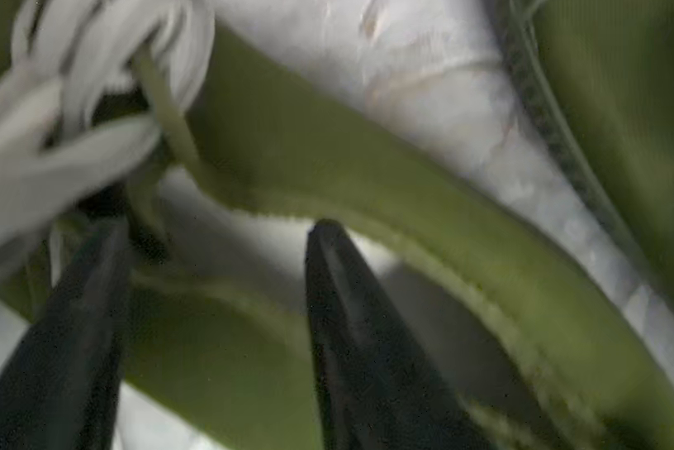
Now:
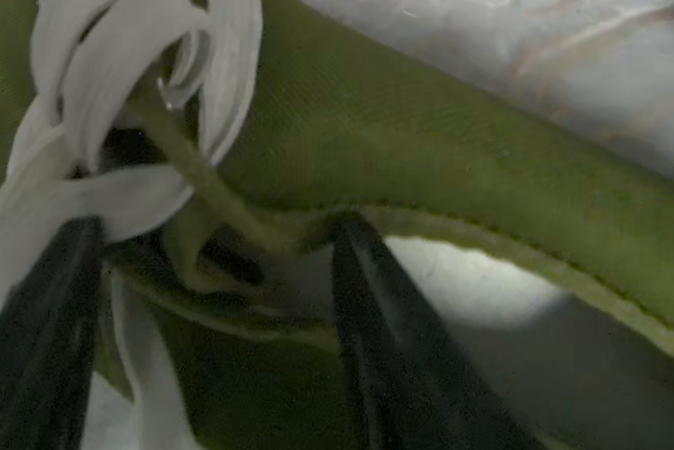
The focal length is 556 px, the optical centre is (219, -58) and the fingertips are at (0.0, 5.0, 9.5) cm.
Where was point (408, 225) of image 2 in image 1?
[303, 206]
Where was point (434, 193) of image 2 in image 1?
[322, 182]
